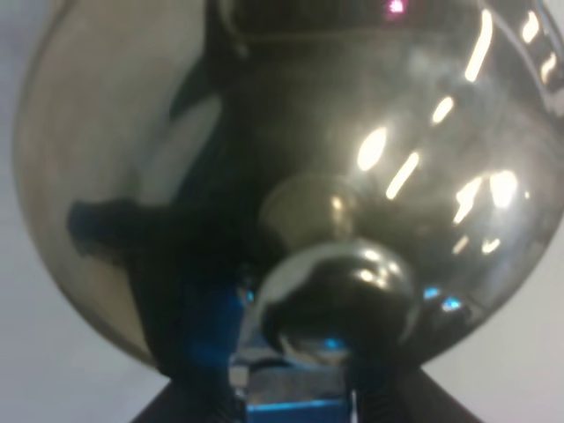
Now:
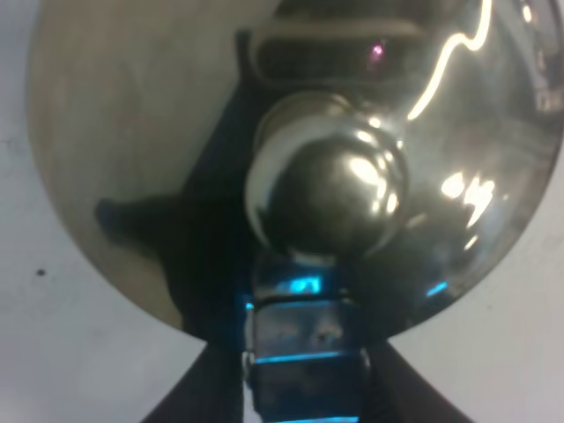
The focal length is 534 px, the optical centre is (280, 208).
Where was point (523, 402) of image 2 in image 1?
[491, 338]
